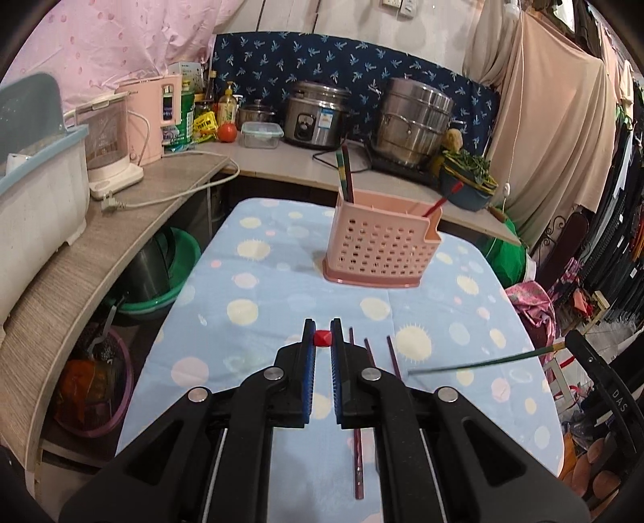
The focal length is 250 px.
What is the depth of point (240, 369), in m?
0.265
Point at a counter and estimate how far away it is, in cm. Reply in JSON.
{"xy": [121, 217], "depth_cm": 32.6}
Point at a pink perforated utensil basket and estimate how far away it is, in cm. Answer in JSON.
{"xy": [380, 248], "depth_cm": 37.1}
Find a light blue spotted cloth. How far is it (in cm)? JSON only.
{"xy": [262, 290], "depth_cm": 36.9}
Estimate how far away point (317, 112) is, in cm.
77.0
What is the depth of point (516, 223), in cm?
113.1
